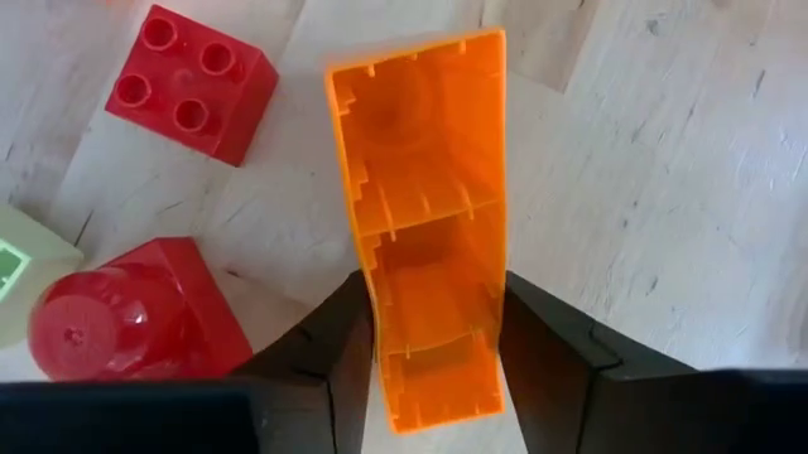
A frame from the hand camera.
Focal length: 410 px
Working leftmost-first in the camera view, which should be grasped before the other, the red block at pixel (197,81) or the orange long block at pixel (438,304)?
The red block
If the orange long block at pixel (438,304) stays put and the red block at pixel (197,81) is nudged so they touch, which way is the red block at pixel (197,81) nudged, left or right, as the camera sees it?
Right
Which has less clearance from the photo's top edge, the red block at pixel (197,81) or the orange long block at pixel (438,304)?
The red block
